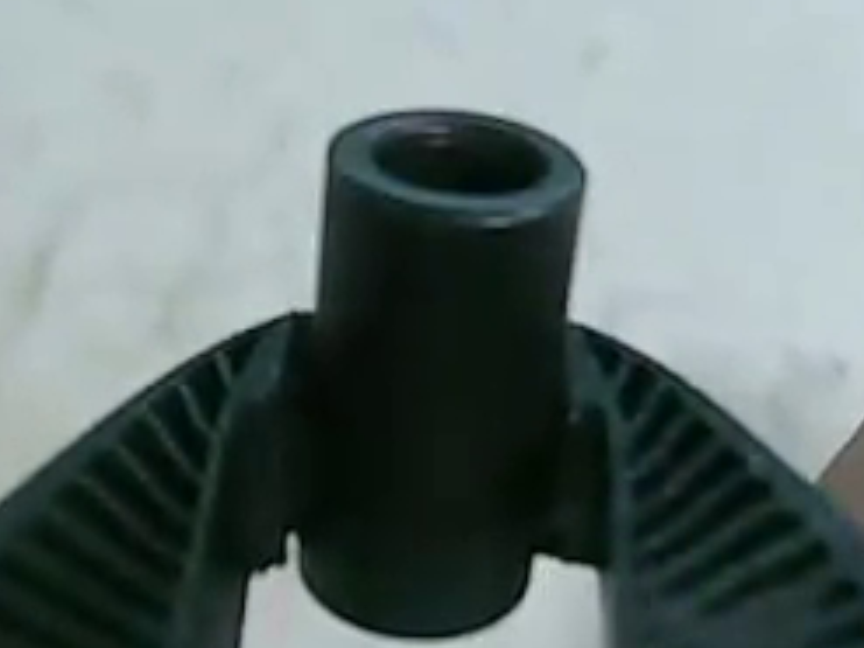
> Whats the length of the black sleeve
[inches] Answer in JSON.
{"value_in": 1.7}
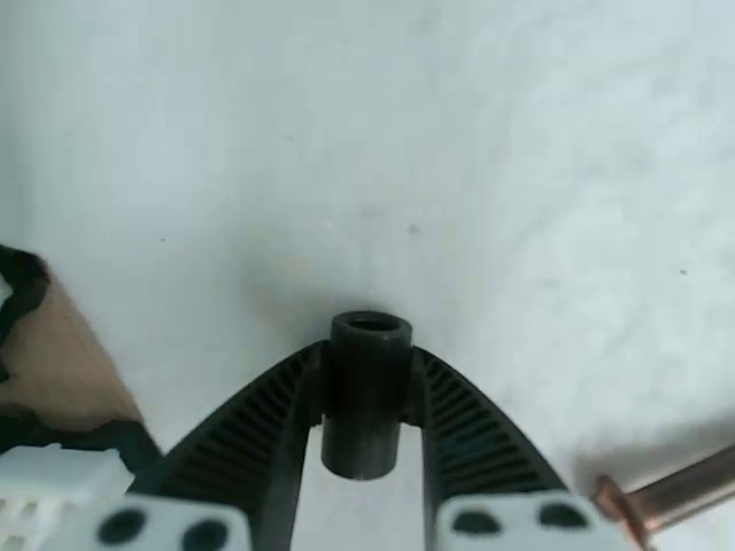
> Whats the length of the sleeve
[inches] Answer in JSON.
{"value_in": 1.5}
